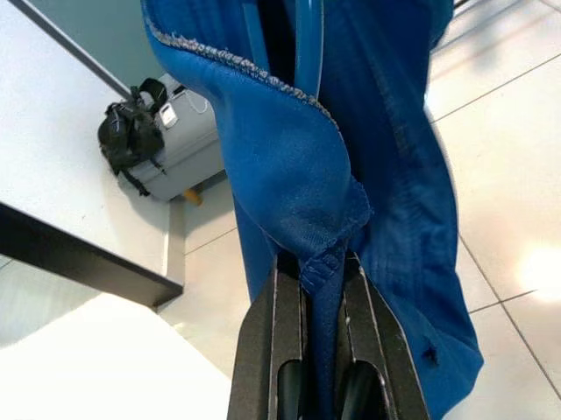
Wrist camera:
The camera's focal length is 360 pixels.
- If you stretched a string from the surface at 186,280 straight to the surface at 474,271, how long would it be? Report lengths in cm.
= 87.1
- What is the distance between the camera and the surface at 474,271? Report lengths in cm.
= 80.6
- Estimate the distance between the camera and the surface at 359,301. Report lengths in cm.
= 7.4
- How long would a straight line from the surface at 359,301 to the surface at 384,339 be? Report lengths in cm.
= 0.9
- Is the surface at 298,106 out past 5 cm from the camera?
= Yes.
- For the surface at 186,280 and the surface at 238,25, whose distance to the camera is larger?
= surface at 186,280
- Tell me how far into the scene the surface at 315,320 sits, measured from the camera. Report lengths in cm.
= 7.4
